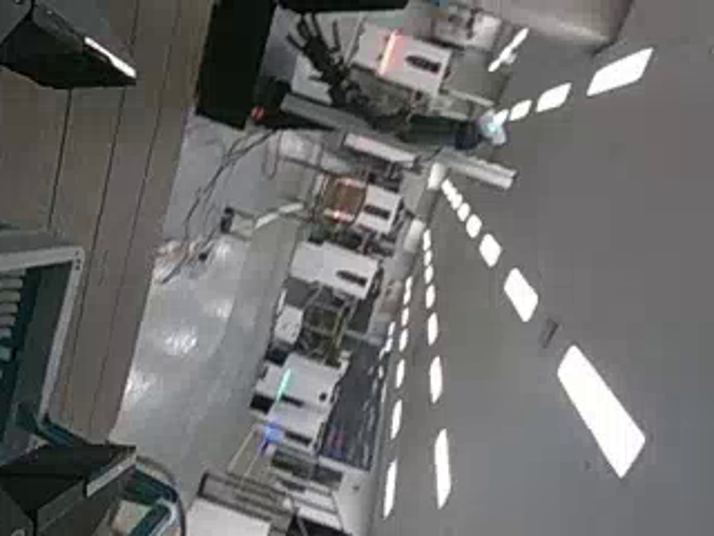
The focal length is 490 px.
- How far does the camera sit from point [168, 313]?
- 2.97 m.
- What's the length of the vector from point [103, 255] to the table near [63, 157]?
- Best guess: 0.17 m.
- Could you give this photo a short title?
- Sideways view of a robotics workspace
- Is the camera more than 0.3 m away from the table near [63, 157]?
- Yes
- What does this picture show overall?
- It's a tilted, blurry view of a large indoor workspace with rows of ceiling lights, white equipment with colored lights, a dark robotic arm, and a wooden surface along the left side.
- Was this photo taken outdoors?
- No, it was taken indoors, in a big room with rows of ceiling lights.
